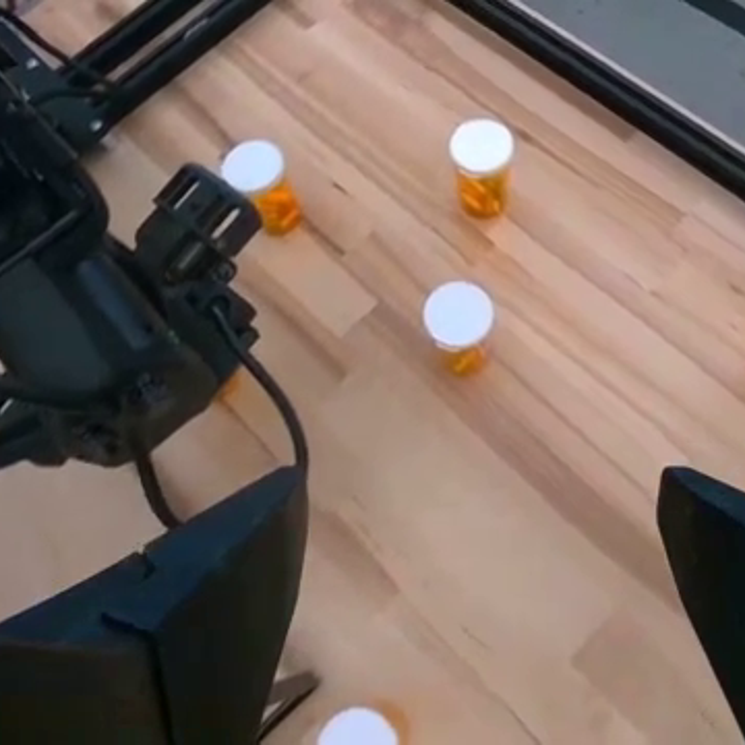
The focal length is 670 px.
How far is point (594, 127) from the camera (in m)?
0.551
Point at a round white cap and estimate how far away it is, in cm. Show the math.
Location: (458, 309)
Opposite edges: (423, 315), (493, 315)
Size in pixels = 493 - 423 = 70 px
Actual size: about 4.5 cm
Distance from the camera = focal length * actual size / size in pixels = 670 * 4.5 / 70 = 43.1 cm
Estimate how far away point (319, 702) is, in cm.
42.4
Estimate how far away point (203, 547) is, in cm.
7.5
